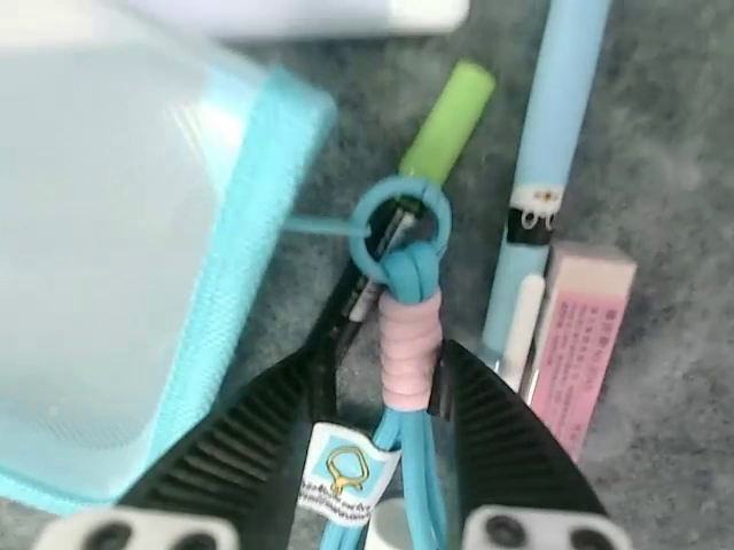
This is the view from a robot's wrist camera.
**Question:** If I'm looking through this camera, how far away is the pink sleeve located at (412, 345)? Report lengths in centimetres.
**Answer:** around 12.1 centimetres

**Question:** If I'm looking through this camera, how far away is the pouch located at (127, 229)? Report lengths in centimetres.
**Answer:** around 12.5 centimetres

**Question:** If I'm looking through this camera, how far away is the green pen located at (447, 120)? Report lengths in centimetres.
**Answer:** around 11.4 centimetres

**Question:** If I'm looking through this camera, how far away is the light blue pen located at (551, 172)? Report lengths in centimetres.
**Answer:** around 11.4 centimetres

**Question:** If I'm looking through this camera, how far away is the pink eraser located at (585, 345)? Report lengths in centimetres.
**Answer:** around 12.4 centimetres

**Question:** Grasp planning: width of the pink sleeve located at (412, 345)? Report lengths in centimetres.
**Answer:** around 1.4 centimetres

